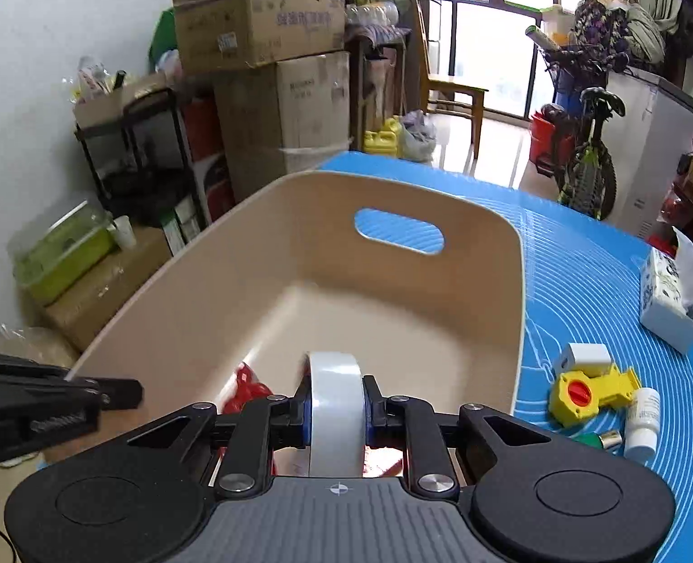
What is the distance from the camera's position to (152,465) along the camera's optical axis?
0.053 metres

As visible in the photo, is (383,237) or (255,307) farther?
(383,237)

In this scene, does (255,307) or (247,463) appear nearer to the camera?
(247,463)

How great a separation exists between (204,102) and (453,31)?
2467mm

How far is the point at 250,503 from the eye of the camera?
48 millimetres

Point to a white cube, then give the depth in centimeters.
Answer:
[582, 358], 23.3 centimeters

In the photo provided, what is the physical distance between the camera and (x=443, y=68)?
245.4 cm

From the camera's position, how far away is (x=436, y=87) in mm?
1598

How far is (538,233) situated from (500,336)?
0.311 meters

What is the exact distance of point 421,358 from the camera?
278 mm

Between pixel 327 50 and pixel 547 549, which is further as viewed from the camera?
pixel 327 50

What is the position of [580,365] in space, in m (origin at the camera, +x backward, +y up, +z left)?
(-0.232, -0.067, -0.201)

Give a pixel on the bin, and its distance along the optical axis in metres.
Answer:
(385,279), 0.316 metres

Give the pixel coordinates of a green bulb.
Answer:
(596, 439)

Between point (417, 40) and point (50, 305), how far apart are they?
1.948 m

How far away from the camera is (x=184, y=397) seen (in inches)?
8.59

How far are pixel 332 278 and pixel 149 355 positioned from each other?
0.193 metres

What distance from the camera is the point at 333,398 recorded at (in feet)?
0.340

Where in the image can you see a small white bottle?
[641,423]

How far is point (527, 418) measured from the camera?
0.761 ft

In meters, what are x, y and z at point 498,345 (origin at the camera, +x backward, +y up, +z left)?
(-0.195, -0.039, -0.096)

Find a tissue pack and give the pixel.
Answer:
[671,297]
